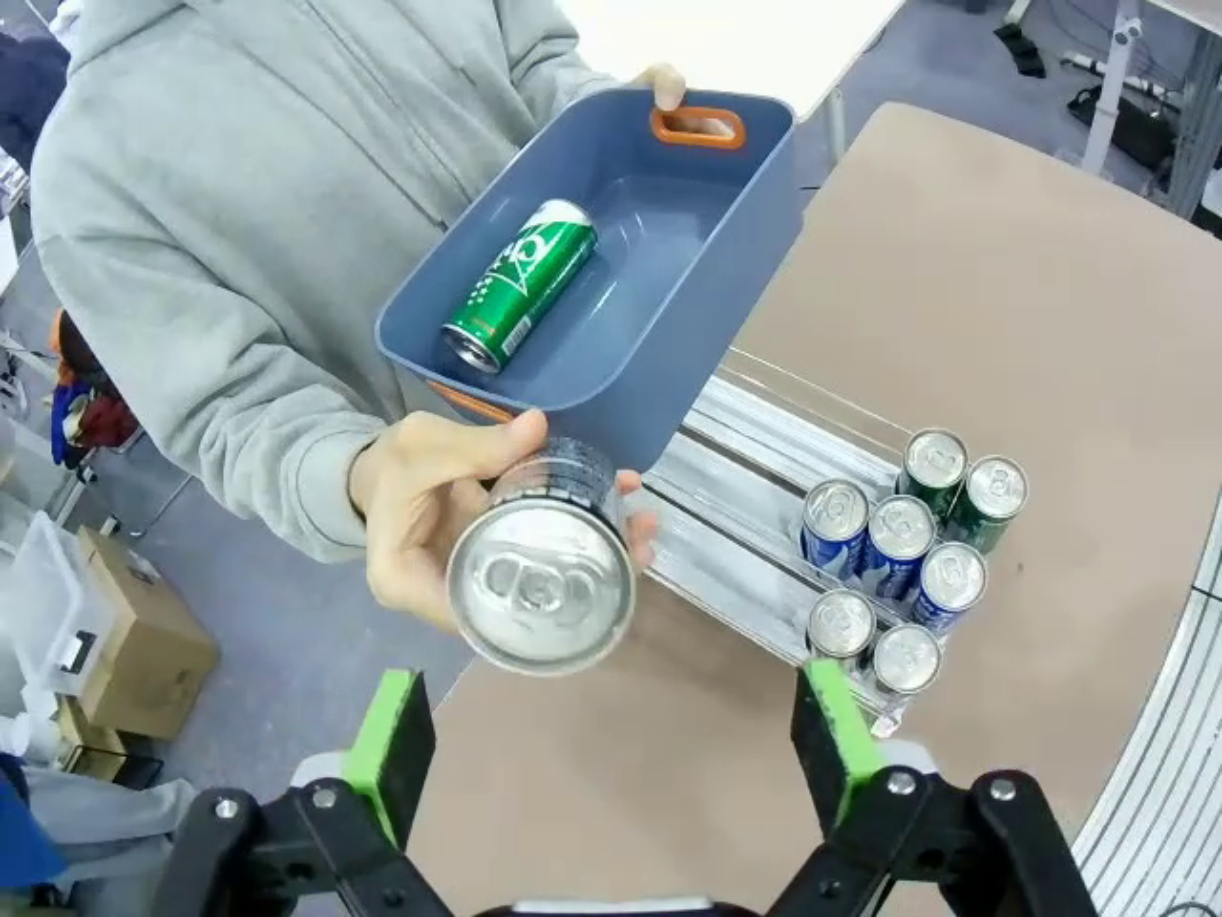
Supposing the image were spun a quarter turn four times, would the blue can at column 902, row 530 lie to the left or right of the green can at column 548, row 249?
Right.
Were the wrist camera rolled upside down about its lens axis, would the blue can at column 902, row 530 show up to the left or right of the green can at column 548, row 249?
Left.
